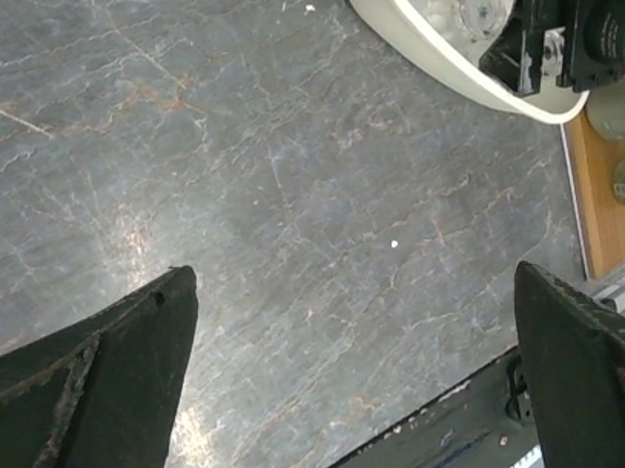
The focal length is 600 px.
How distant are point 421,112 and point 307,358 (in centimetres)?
23.2

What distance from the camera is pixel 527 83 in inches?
17.57

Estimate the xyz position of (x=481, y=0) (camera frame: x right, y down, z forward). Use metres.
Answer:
(0.135, -0.188, 0.464)

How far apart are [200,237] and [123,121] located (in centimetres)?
9.0

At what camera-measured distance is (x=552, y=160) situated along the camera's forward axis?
24.82 inches

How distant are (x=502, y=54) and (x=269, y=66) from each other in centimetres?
19.2

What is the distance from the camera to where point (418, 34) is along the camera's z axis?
1.379 ft

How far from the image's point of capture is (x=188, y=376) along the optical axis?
0.416m

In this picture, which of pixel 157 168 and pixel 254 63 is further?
pixel 254 63

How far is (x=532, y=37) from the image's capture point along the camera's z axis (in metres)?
0.424

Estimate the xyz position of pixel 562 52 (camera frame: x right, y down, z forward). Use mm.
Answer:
(186, -135, 426)

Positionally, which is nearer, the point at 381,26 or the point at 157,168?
the point at 157,168

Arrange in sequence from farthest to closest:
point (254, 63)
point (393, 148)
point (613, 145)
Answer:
point (613, 145), point (393, 148), point (254, 63)

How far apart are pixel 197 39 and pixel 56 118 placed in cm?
10.7

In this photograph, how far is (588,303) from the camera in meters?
0.113

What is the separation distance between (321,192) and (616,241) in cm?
41.8

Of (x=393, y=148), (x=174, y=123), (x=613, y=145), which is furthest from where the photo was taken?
(x=613, y=145)

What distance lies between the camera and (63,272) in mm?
371

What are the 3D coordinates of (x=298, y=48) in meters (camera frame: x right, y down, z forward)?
(-0.010, -0.141, 0.451)

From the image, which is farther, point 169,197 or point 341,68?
point 341,68

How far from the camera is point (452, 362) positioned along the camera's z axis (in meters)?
0.558

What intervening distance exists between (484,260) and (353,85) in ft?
0.722

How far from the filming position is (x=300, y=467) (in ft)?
1.543
